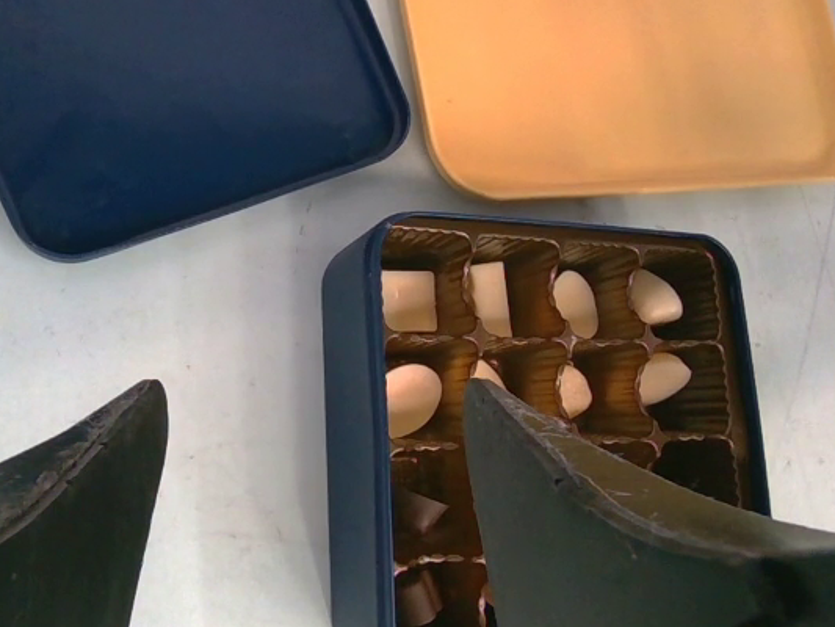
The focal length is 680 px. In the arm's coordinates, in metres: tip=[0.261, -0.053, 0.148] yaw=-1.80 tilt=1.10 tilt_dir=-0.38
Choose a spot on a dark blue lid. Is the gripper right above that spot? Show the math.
Dark blue lid: at (169, 68)
Going straight down, the gripper lands at: (219, 416)
Gap right in the image ~ -0.027 m
Gap up in the image ~ 0.153 m
Image right, in the arm's axes = (cos(yaw), sin(yaw)) = (cos(-1.80), sin(-1.80)) = (-0.227, -0.974)
Image up, in the arm's axes = (-sin(yaw), cos(yaw)) = (0.974, -0.227)
Move = gap right * image right + gap up * image up = -0.027 * (-0.227, -0.974) + 0.153 * (0.974, -0.227) = (0.155, -0.008) m
New position = tip + move = (0.261, -0.053) + (0.155, -0.008) = (0.416, -0.061) m
Distance to move = sqrt(0.155**2 + (-0.008)**2) = 0.155 m
Lined up (within 0.02 m)? 0.155 >= 0.02, so no
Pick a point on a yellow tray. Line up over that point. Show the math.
Yellow tray: at (630, 66)
Going straight down, the gripper lands at: (219, 416)
Gap right in the image ~ 0.229 m
Gap up in the image ~ 0.200 m
Image right, in the arm's axes = (cos(yaw), sin(yaw)) = (cos(-1.80), sin(-1.80)) = (-0.227, -0.974)
Image up, in the arm's axes = (-sin(yaw), cos(yaw)) = (0.974, -0.227)
Move = gap right * image right + gap up * image up = 0.229 * (-0.227, -0.974) + 0.200 * (0.974, -0.227) = (0.143, -0.268) m
New position = tip + move = (0.261, -0.053) + (0.143, -0.268) = (0.404, -0.321) m
Distance to move = sqrt(0.143**2 + (-0.268)**2) = 0.304 m
Lined up to begin with (within 0.02 m)? 0.304 >= 0.02, so no
